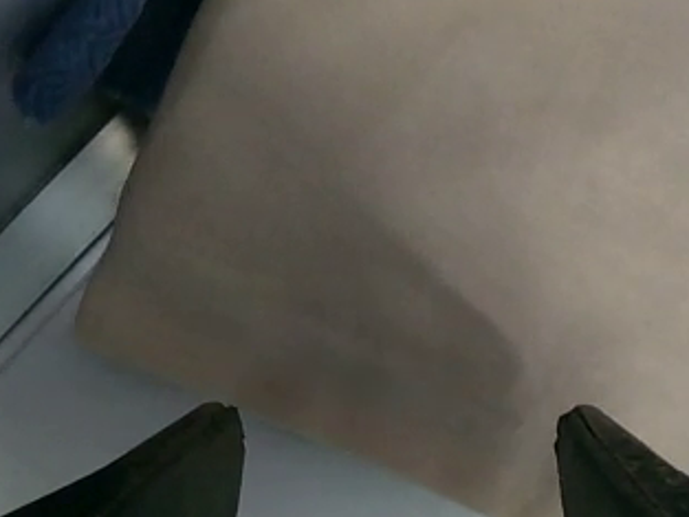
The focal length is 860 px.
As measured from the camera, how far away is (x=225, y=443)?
0.14 meters

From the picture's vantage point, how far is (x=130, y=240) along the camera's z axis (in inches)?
5.81

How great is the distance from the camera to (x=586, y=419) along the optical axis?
0.13 meters

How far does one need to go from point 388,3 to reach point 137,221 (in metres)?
0.06

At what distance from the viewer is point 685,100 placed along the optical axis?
164mm

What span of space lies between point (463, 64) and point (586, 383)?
6.5 cm

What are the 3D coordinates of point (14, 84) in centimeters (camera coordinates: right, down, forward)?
(-4.5, -2.4, 12.5)

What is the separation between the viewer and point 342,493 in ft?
0.52

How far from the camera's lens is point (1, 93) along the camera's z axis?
0.13 meters

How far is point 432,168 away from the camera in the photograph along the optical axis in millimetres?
159

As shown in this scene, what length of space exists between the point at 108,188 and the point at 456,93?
0.06 meters

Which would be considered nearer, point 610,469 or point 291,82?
point 610,469

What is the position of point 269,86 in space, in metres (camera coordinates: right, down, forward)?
(-0.012, -0.029, 0.149)

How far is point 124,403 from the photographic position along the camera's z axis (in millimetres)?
155

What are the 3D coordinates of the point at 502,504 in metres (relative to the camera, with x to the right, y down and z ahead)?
(0.031, 0.048, 0.161)

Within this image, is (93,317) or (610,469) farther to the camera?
(93,317)

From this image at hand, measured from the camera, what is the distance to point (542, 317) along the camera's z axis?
0.531 ft

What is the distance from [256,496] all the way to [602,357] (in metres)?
0.07

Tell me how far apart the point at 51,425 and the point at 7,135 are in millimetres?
50

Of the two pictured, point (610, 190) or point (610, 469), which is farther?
point (610, 190)
